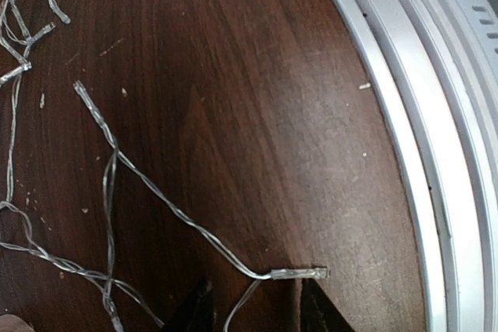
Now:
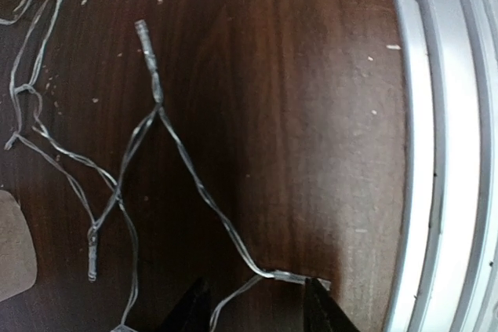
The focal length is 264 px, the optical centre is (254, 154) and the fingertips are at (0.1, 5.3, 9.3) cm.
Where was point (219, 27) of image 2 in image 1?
[194, 110]
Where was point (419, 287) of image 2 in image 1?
[446, 287]
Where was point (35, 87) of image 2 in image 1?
[15, 204]
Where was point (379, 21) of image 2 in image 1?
[345, 64]
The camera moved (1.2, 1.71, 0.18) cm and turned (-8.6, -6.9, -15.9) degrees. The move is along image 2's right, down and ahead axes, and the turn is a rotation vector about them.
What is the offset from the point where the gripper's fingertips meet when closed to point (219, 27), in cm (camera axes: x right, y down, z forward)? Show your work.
Match in image 1: (194, 110)
Lens distortion: too large to triangulate
Depth ≈ 11.4 cm
Right of the camera ≈ -1.7 cm
Down from the camera ≈ -5.9 cm
From the fingertips = (right, down, depth) - fingertips = (-1.7, -5.9, 11.4) - (0.1, 5.3, 9.3) = (-1.8, -11.2, 2.1) cm
Between the fingers? no
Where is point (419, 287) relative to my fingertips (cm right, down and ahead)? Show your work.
Match in image 1: (446, 287)
Lens distortion: too large to triangulate
Depth ≈ 9.9 cm
Right of the camera ≈ 7.9 cm
Down from the camera ≈ 6.4 cm
From the fingertips = (right, down, depth) - fingertips = (7.9, 6.4, 9.9) - (0.1, 5.3, 9.3) = (7.8, 1.1, 0.6) cm
Between the fingers? no
